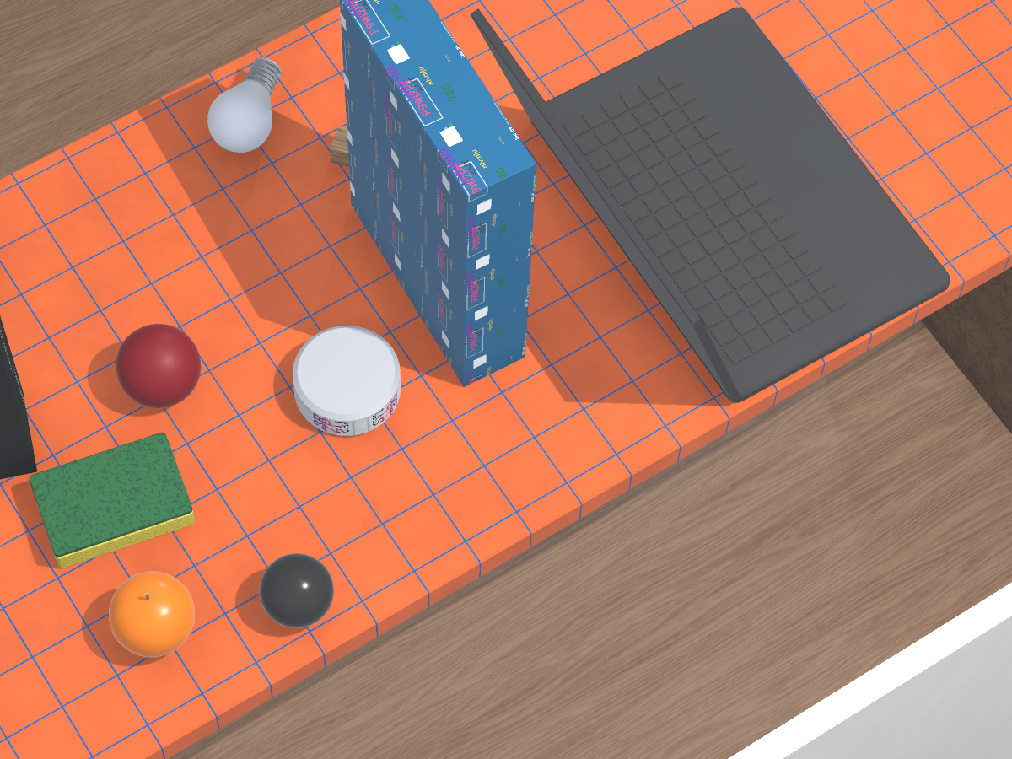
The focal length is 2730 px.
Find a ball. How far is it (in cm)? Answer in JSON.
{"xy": [296, 590], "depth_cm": 204.8}
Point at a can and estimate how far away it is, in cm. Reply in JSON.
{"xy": [347, 380], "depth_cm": 215.1}
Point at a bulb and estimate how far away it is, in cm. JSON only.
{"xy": [245, 109], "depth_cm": 224.4}
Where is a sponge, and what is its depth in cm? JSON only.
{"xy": [112, 499], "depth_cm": 210.7}
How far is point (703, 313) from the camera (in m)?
2.211
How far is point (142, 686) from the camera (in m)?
2.069
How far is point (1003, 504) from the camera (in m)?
2.950
